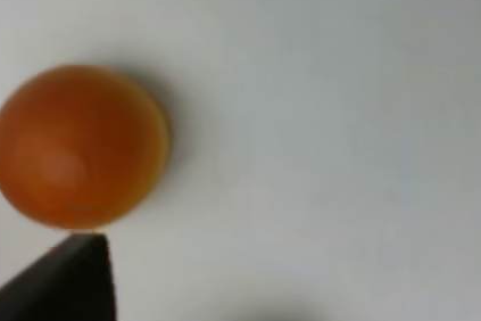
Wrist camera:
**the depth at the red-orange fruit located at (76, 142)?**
23.6 centimeters

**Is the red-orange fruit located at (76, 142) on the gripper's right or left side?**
Left

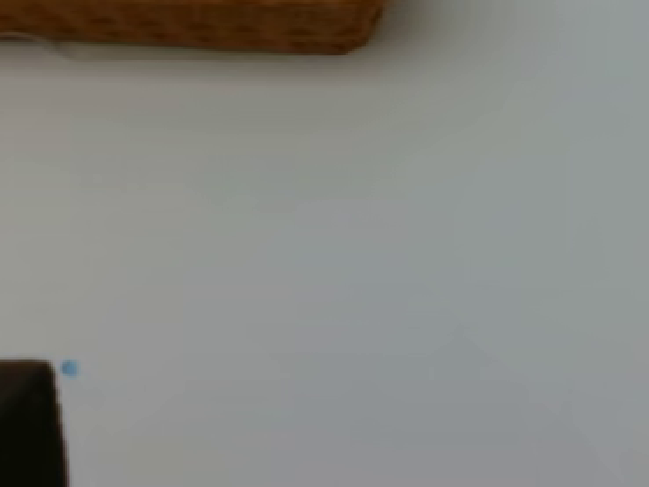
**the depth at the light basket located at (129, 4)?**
50.0 centimeters

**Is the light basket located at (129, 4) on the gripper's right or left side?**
Left

